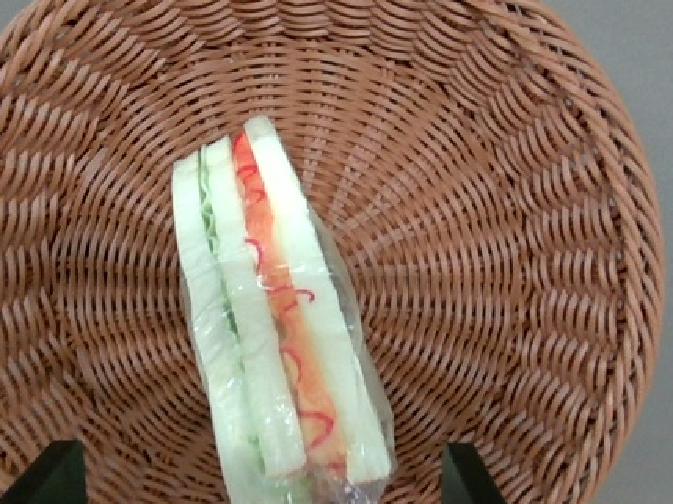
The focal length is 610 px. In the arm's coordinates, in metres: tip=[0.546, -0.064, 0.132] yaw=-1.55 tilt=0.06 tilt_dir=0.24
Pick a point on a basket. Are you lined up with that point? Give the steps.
Basket: pixel (44, 156)
Going straight down, the gripper lands at: (270, 439)
Error right in the picture ≈ -0.103 m
Error up in the picture ≈ 0.085 m
Picture right, in the arm's axes = (cos(yaw), sin(yaw)) = (cos(-1.55), sin(-1.55)) = (0.021, -1.000)
Picture up, in the arm's axes = (-sin(yaw), cos(yaw)) = (1.000, 0.021)
Move = error right · picture right + error up · picture up = -0.103 · (0.021, -1.000) + 0.085 · (1.000, 0.021) = (0.083, 0.105) m
Target = tip + move = (0.546, -0.064) + (0.083, 0.105) = (0.629, 0.041) m
Length of the move = √(0.083² + 0.105²) = 0.134 m
Lined up (within 0.02 m)? 0.134 ≥ 0.02, so no
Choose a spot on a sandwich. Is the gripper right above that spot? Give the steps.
Sandwich: pixel (275, 346)
Going straight down, the gripper lands at: (270, 439)
Error right in the picture ≈ -0.001 m
Error up in the picture ≈ 0.022 m
Picture right, in the arm's axes = (cos(yaw), sin(yaw)) = (cos(-1.55), sin(-1.55)) = (0.021, -1.000)
Picture up, in the arm's axes = (-sin(yaw), cos(yaw)) = (1.000, 0.021)
Move = error right · picture right + error up · picture up = -0.001 · (0.021, -1.000) + 0.022 · (1.000, 0.021) = (0.022, 0.001) m
Target = tip + move = (0.546, -0.064) + (0.022, 0.001) = (0.568, -0.063) m
Length of the move = √(0.022² + 0.001²) = 0.022 m
Lined up (within 0.02 m)? 0.022 ≥ 0.02, so no
